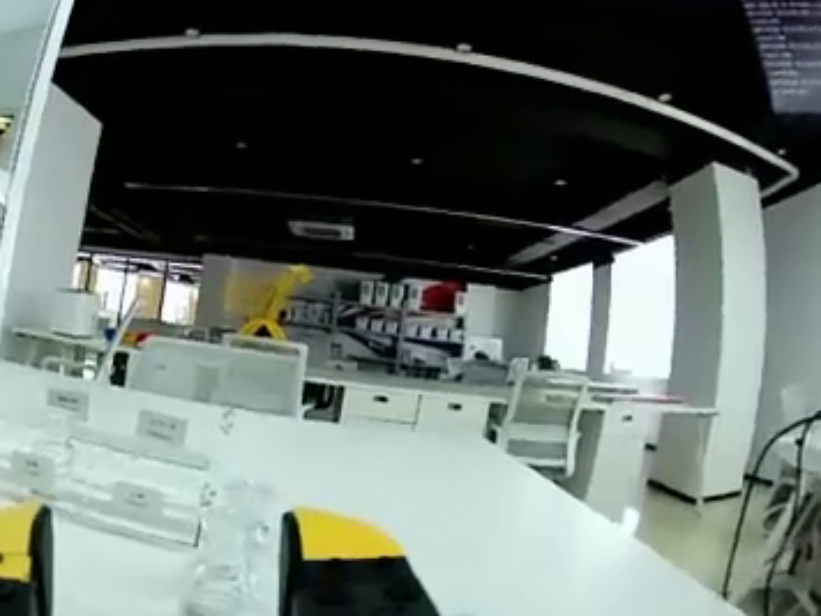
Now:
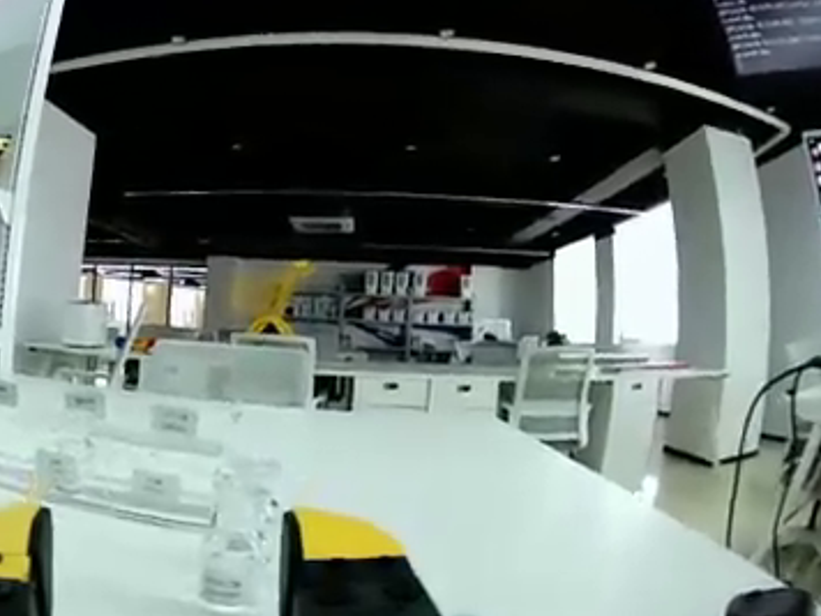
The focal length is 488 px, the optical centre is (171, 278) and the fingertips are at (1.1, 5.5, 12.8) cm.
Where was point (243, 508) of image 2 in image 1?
[230, 534]
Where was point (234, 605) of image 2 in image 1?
out of view
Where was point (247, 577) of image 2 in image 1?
[232, 611]
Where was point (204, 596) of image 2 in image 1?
out of view
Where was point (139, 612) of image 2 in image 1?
out of view
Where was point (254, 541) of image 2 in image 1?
[241, 570]
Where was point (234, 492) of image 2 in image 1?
[221, 515]
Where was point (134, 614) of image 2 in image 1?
out of view
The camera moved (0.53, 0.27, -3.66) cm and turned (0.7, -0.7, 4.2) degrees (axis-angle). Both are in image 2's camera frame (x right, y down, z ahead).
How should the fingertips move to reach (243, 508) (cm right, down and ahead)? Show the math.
Match in image 1: (230, 534)
Lens distortion: too large to triangulate
Depth by eye ≈ 30.3 cm
Right of the camera ≈ 4.9 cm
Down from the camera ≈ 15.6 cm
From the fingertips = (right, down, depth) - fingertips = (4.9, 15.6, 30.3) - (1.1, 5.5, 12.8) = (3.8, 10.1, 17.5) cm
Between the fingers? no
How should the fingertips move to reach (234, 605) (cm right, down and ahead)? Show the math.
Match in image 1: out of view, so can't triangulate
Depth by eye ≈ 27.4 cm
Right of the camera ≈ 4.2 cm
Down from the camera ≈ 22.1 cm
From the fingertips = (right, down, depth) - fingertips = (4.2, 22.1, 27.4) - (1.1, 5.5, 12.8) = (3.1, 16.6, 14.6) cm
Between the fingers? no
